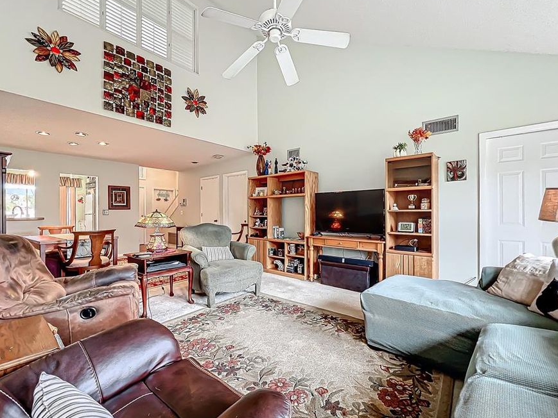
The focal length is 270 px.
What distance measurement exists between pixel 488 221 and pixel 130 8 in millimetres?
5708

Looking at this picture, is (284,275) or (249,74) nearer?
(284,275)

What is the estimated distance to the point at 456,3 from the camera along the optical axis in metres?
2.52

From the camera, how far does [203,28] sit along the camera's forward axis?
4.76 metres

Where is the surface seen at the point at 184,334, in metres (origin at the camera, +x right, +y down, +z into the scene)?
(-0.87, 1.16, 2.43)

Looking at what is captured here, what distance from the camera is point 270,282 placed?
167 inches

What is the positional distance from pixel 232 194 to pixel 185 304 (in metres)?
3.49

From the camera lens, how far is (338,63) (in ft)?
14.9

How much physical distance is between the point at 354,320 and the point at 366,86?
3471 mm

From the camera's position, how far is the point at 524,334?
55.6 inches

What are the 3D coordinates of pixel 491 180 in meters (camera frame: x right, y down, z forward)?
(2.59, -0.35, 3.28)

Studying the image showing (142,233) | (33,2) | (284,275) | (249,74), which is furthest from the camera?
(142,233)

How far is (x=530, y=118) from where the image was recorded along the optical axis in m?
3.02

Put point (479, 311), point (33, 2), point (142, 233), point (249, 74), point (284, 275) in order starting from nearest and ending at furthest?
point (479, 311) → point (33, 2) → point (284, 275) → point (249, 74) → point (142, 233)

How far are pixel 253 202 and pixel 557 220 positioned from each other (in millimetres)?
4315

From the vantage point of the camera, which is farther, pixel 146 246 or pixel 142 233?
pixel 142 233

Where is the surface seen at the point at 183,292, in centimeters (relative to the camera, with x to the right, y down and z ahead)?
(-133, 117, 368)

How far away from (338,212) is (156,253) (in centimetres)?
268

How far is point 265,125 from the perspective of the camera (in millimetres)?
5638

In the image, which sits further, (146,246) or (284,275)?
(284,275)

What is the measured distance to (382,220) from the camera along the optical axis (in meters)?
3.83

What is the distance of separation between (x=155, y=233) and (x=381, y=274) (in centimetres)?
307

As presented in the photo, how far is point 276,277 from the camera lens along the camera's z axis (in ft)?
15.0
